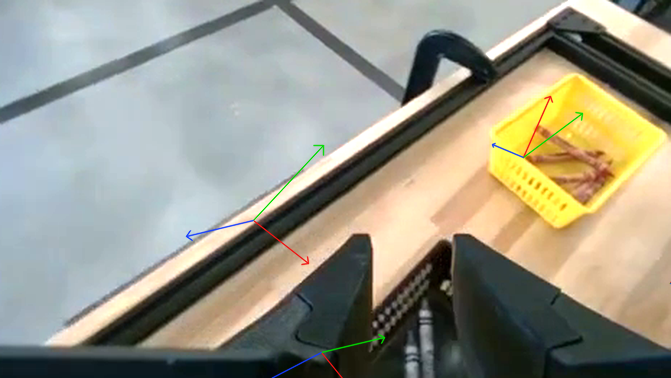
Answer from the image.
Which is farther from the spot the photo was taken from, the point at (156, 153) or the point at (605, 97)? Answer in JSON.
{"answer": "point at (156, 153)"}
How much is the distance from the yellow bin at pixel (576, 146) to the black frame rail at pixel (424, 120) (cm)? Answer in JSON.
{"answer_cm": 17.0}
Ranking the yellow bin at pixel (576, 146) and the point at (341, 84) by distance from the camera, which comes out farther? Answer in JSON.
{"answer": "point at (341, 84)"}
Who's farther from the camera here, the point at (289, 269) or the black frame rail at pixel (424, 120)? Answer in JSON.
{"answer": "black frame rail at pixel (424, 120)"}
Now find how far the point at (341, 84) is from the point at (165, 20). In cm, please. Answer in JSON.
{"answer_cm": 78.2}
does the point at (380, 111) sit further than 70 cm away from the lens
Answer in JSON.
{"answer": true}
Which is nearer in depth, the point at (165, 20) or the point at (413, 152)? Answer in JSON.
{"answer": "point at (413, 152)"}
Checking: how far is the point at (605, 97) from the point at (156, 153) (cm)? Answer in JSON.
{"answer_cm": 136.5}
